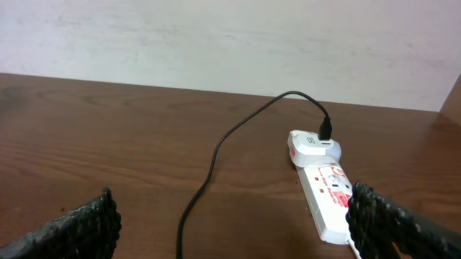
- Is the white adapter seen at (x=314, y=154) leftwards compared to the claw? Answer in JSON.
- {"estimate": false}
- How much further along its pointing direction must the tool tip go to reach the level of the white adapter? Answer in millimetres. Answer in JSON.
- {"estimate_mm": 209}
